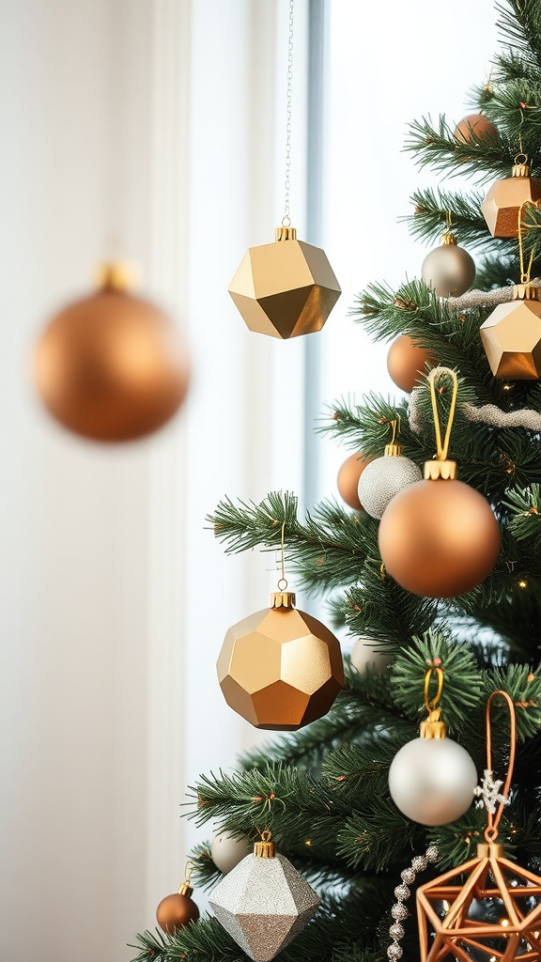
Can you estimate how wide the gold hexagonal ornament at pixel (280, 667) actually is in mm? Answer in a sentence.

The gold hexagonal ornament at pixel (280, 667) is roughly 76 millimeters across.

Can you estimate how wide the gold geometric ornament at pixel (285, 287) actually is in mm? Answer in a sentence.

The gold geometric ornament at pixel (285, 287) is roughly 62 millimeters across.

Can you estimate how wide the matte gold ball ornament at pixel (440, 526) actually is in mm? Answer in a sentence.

The matte gold ball ornament at pixel (440, 526) is roughly 61 millimeters across.

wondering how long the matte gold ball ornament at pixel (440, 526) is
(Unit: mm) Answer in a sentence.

From one end to the other, the matte gold ball ornament at pixel (440, 526) is roughly 119 millimeters.

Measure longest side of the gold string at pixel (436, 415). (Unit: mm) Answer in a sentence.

From one end to the other, the gold string at pixel (436, 415) is roughly 51 millimeters.

